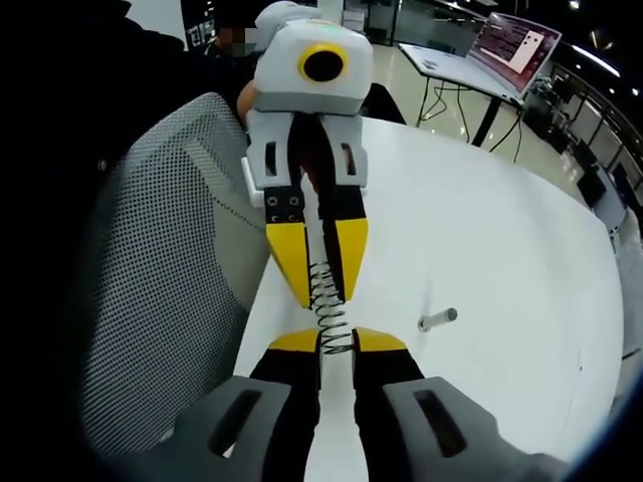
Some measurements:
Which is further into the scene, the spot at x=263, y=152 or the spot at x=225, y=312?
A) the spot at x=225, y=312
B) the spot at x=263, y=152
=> A
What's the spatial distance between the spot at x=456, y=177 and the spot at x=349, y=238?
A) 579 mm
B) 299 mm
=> B
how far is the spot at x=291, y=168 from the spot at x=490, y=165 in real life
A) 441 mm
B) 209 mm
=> A
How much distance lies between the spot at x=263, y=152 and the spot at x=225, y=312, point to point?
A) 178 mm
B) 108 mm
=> A
